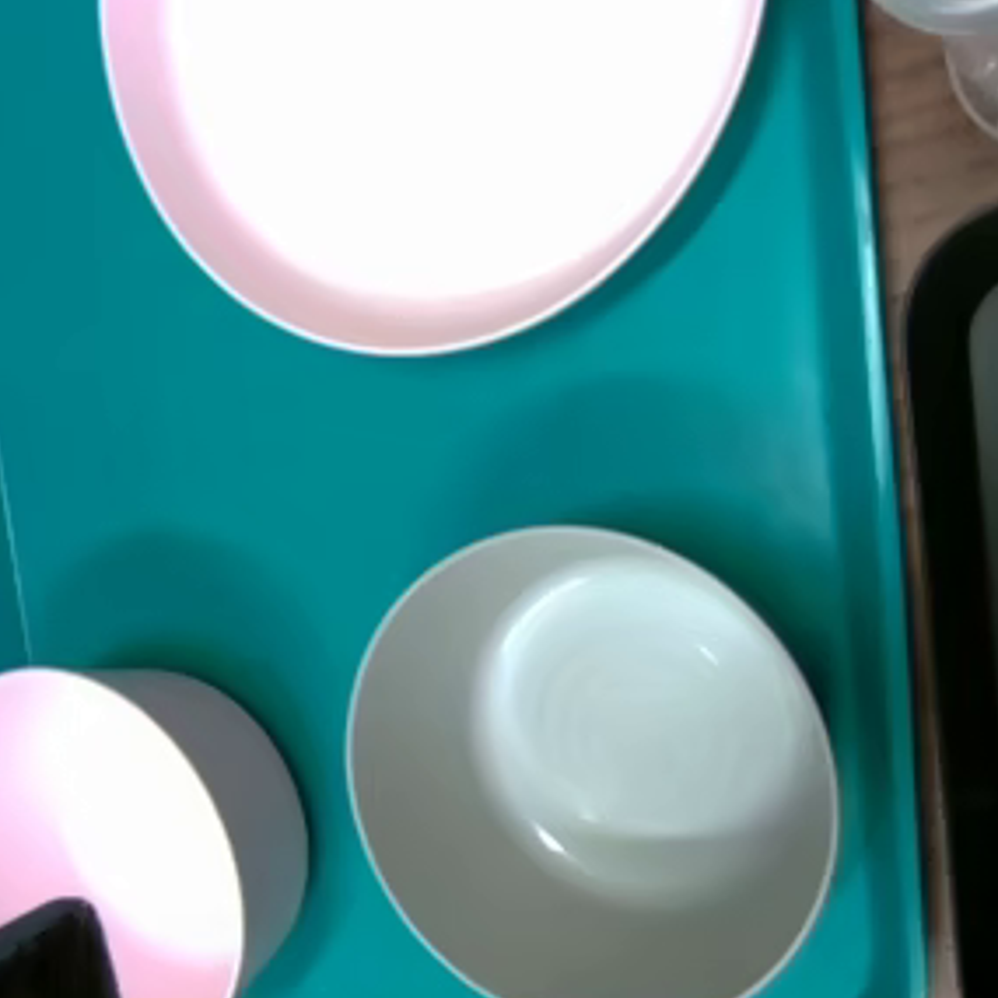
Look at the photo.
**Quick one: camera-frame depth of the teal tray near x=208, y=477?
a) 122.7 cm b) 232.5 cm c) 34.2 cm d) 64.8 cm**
c)

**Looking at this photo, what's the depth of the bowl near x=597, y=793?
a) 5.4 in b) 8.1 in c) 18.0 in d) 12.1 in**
d)

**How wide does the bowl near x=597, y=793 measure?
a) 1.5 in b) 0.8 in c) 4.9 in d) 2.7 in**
c)

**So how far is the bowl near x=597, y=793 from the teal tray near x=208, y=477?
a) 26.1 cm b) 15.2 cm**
b)

